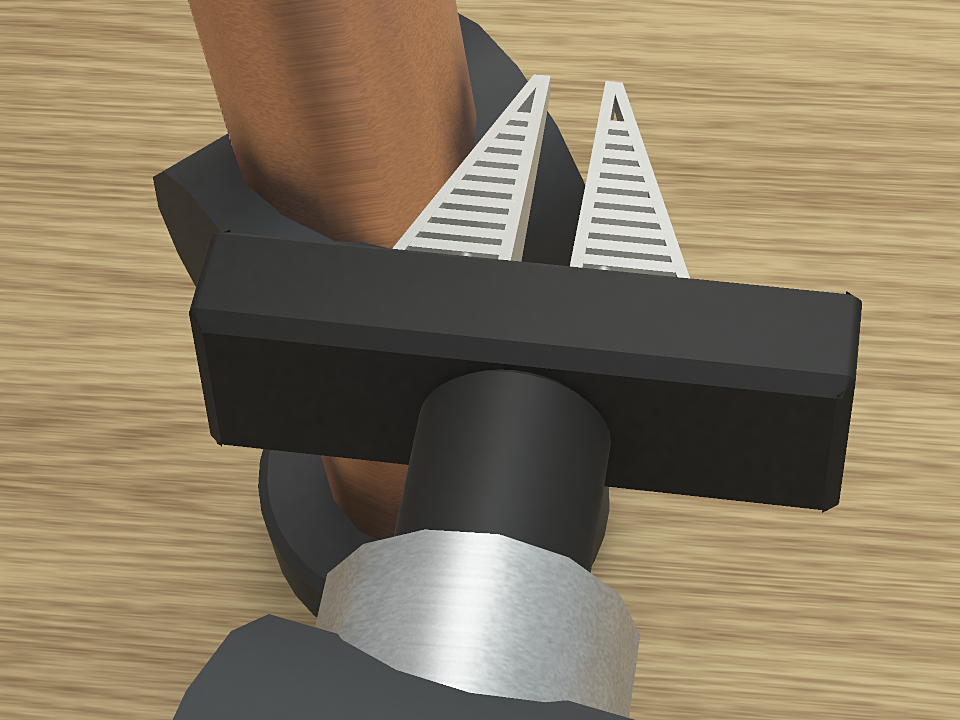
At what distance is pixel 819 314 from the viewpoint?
626 millimetres

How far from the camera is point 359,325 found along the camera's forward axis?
62.8 centimetres

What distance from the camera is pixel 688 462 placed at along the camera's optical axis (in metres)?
0.644

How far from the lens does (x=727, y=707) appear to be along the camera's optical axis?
93.9 cm

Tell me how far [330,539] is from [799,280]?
22.1 centimetres

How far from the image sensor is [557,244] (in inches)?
32.48

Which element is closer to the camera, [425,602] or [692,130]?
[425,602]

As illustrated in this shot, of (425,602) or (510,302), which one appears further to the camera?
(510,302)

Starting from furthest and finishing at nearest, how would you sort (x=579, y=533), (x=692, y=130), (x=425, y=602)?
(x=692, y=130) > (x=579, y=533) > (x=425, y=602)

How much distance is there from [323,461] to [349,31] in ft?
0.835

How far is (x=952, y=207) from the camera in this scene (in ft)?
3.444

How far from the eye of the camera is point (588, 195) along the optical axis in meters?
0.677

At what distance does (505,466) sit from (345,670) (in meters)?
0.075

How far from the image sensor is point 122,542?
1002 millimetres

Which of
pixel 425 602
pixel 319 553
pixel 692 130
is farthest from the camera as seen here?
pixel 692 130

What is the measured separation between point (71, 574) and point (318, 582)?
109 millimetres

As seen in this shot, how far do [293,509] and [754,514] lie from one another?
0.562 ft

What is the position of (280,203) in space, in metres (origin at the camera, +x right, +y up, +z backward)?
(-0.060, 0.047, -0.786)

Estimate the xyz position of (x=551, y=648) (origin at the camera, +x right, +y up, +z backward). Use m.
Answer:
(0.015, -0.062, -0.565)

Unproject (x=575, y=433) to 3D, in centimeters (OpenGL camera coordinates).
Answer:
(2.2, -1.7, -61.8)

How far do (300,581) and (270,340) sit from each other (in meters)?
0.334

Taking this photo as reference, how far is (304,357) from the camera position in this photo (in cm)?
63.5

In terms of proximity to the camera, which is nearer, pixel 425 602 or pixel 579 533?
pixel 425 602
